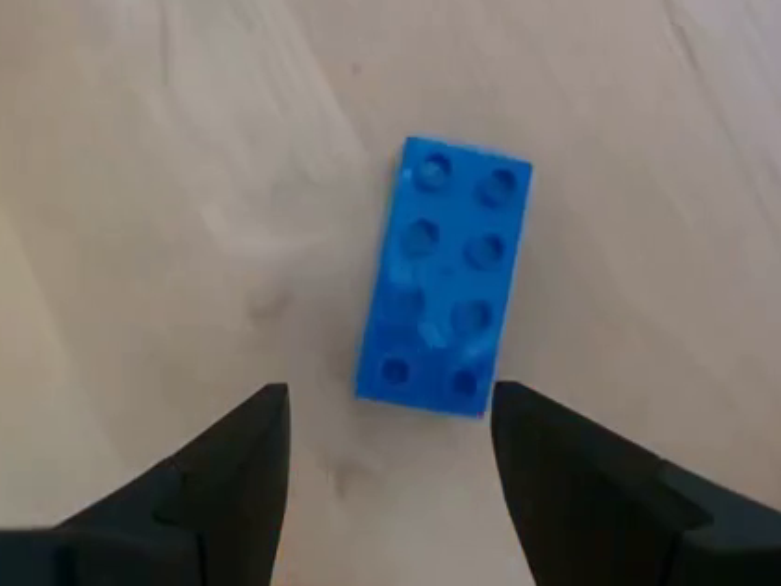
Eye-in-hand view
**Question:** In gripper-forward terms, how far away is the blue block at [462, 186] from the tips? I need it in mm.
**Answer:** 45 millimetres

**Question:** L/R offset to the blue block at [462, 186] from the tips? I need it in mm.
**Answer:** Right 20 millimetres

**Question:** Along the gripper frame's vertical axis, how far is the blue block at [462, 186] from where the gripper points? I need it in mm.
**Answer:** Up 32 millimetres

